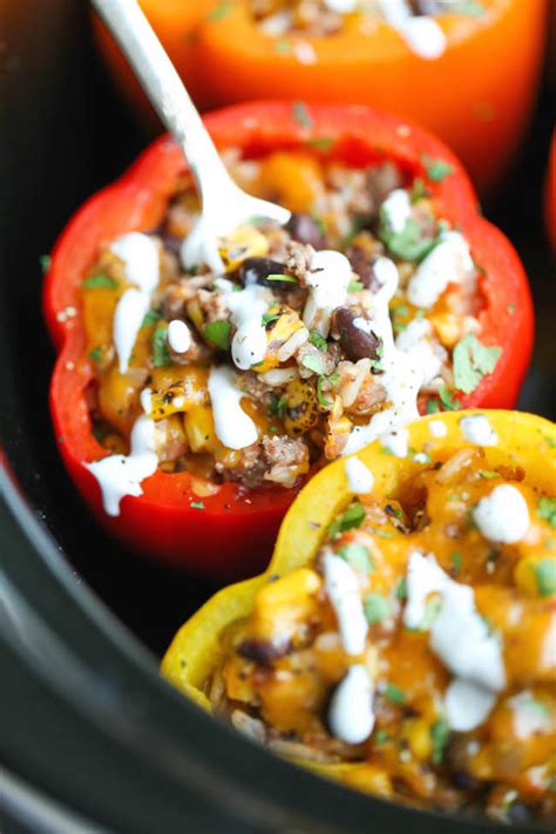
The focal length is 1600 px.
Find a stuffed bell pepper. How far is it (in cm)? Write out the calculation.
Pixel: (270, 324)
Opposite edges: (66, 461), (474, 194)
Apparent size = √((474 - 66)² + (461 - 194)²) = 488 px
Actual size ≈ 8.6 cm
Depth = focal length × actual size / apparent size = 1600 × 8.6 / 488 = 28.2 cm
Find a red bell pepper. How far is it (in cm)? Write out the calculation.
Pixel: (142, 208)
Opposite edges: (82, 493), (431, 137)
Apparent size = √((431 - 82)² + (493 - 137)²) = 499 px
Actual size ≈ 9.2 cm
Depth = focal length × actual size / apparent size = 1600 × 9.2 / 499 = 29.5 cm
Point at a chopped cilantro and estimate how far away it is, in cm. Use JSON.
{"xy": [473, 363], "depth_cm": 28.0}
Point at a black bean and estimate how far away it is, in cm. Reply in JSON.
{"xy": [354, 337], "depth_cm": 26.1}
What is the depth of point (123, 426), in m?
0.280
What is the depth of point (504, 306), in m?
0.289
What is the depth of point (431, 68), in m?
0.318
